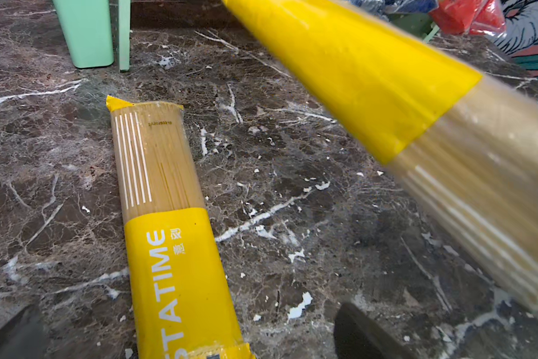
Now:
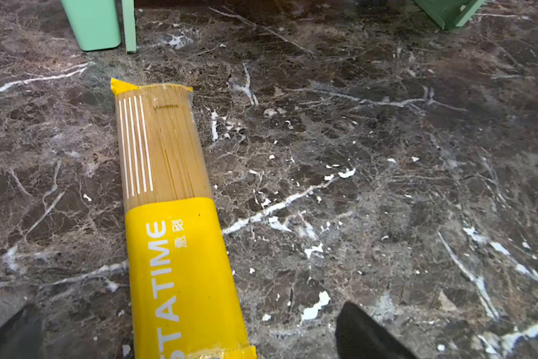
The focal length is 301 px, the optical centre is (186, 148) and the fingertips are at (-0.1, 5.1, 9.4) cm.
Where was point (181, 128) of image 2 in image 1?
[175, 143]
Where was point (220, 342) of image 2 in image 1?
[219, 340]
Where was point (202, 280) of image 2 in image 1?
[200, 284]
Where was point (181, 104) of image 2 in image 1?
[174, 121]
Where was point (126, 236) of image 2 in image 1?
[126, 245]
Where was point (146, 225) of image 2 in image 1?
[146, 234]
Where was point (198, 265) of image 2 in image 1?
[196, 270]
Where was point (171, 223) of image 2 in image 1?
[169, 232]
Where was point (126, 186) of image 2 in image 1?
[125, 197]
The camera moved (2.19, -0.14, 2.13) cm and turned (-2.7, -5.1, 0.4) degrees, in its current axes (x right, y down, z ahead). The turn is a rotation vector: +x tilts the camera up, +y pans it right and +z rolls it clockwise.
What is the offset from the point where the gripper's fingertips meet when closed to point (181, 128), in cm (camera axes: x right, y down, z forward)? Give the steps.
In image 1: (175, 143)
Lens distortion: small
Without the rotation = (175, 143) rotated by (2.7, 5.1, -0.4) degrees = (202, 129)
Disparity in x = 202 - 181 = 21 px
Pixels from centre = 202 - 186 = 16 px
Depth = (focal length * move right - pixels from centre * move ahead) / disparity = (301 * 2.19 - 16 * 2.13) / 21 = (659.19 - 34.08) / 21 = 625.11 / 21 = 29.8 cm
Right of the camera: about -0.5 cm
Down from the camera: about -1.8 cm
From the fingertips = (right, down, depth) - fingertips = (-0.5, -1.8, 29.8) - (-0.1, 5.1, 9.4) = (-0.4, -6.9, 20.4) cm
Between the fingers? no
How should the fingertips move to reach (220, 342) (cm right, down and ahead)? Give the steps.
In image 1: (219, 340)
Lens distortion: small
Without the rotation = (219, 340) rotated by (2.7, 5.1, -0.4) degrees = (246, 323)
Disparity in x = 246 - 220 = 26 px
Pixels from centre = 246 - 186 = 60 px
Depth = (focal length * move right - pixels from centre * move ahead) / disparity = (301 * 2.19 - 60 * 2.13) / 26 = (659.19 - 127.8) / 26 = 531.39 / 26 = 20.4 cm
Right of the camera: about 2.4 cm
Down from the camera: about 12.4 cm
From the fingertips = (right, down, depth) - fingertips = (2.4, 12.4, 20.4) - (-0.1, 5.1, 9.4) = (2.5, 7.3, 11.0) cm
Between the fingers? no
